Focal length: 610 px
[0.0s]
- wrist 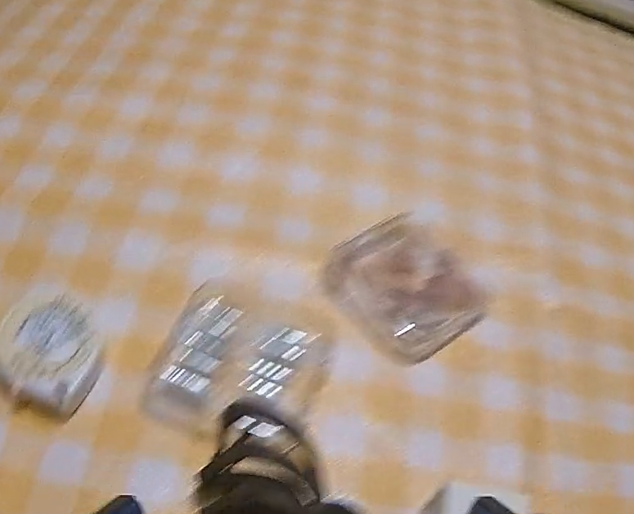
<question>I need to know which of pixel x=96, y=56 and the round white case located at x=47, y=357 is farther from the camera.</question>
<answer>Pixel x=96, y=56</answer>
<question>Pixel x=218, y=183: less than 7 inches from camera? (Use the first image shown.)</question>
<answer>No</answer>
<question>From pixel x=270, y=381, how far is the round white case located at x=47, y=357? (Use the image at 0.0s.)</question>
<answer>4.0 inches</answer>
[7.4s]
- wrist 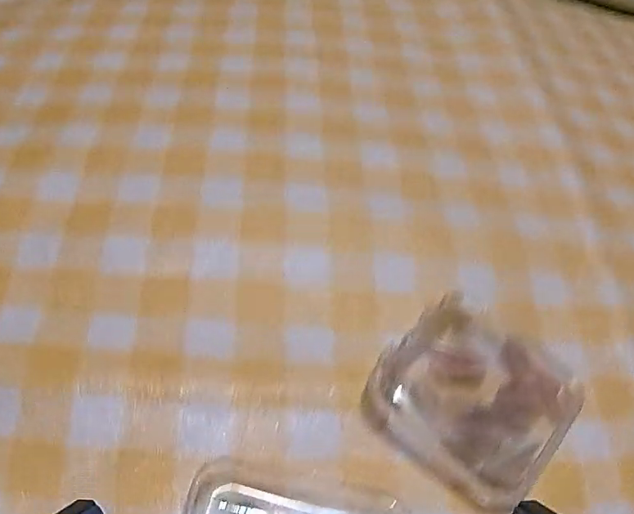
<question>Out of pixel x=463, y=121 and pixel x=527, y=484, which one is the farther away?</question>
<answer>Pixel x=463, y=121</answer>
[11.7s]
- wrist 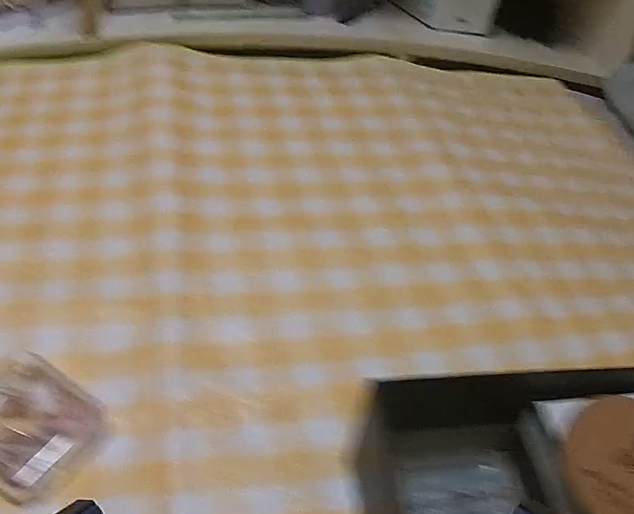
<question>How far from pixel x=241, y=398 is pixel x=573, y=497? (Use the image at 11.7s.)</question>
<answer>7.5 inches</answer>
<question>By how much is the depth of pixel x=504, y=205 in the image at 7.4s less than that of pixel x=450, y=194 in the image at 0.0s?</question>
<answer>2.8 inches</answer>
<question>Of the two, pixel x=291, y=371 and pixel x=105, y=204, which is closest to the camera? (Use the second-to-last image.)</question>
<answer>Pixel x=291, y=371</answer>
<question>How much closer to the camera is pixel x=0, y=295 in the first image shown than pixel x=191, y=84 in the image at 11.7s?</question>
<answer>11.7 inches</answer>
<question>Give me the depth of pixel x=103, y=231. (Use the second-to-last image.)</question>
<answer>10.1 inches</answer>
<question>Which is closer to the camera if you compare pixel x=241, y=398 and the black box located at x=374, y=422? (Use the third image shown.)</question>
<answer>The black box located at x=374, y=422</answer>
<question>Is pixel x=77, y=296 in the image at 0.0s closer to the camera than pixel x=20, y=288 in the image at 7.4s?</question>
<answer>No</answer>
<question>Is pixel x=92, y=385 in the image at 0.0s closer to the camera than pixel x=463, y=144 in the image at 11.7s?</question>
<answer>Yes</answer>
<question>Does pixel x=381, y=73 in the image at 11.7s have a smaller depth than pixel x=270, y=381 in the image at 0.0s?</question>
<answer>No</answer>
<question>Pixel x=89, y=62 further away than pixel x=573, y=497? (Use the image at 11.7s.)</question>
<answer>Yes</answer>
